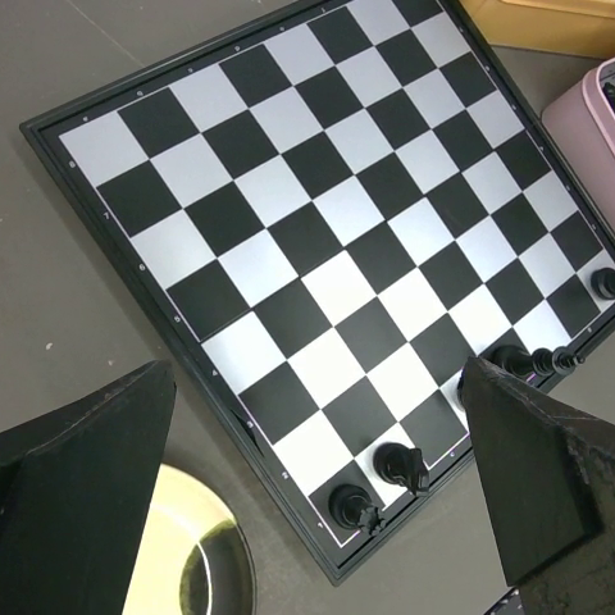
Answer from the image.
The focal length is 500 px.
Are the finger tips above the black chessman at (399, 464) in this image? yes
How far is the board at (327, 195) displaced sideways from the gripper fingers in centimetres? right 0.6 centimetres
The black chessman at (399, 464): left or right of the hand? right
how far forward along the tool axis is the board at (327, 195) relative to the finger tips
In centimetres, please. about 18.0 centimetres
